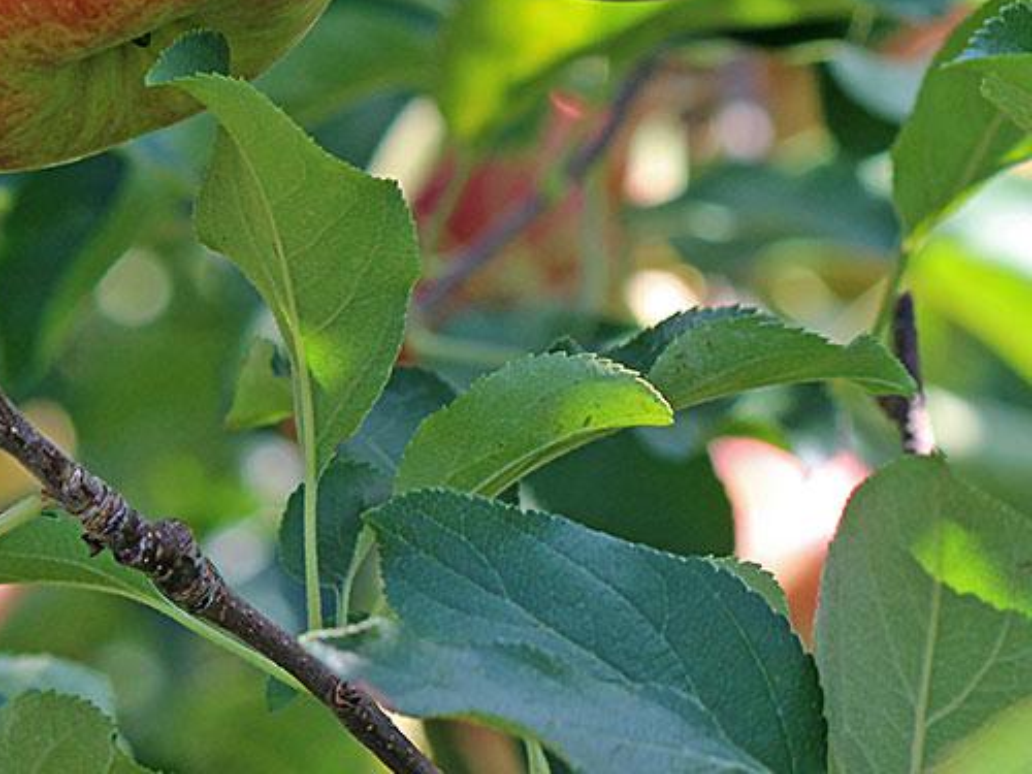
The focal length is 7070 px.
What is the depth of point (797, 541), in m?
0.92
